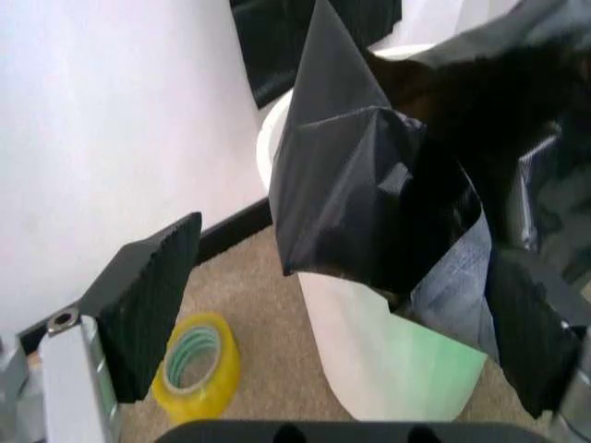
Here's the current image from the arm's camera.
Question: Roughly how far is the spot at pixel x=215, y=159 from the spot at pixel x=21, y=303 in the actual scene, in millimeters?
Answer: 371

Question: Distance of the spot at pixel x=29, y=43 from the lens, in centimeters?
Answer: 37.8

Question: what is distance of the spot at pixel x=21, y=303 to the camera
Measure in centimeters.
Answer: 49.8

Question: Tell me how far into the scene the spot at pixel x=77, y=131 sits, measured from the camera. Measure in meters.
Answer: 0.436

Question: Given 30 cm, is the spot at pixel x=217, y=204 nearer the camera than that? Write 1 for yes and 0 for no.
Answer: 0

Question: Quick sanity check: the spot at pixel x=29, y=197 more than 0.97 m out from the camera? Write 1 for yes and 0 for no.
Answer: 0

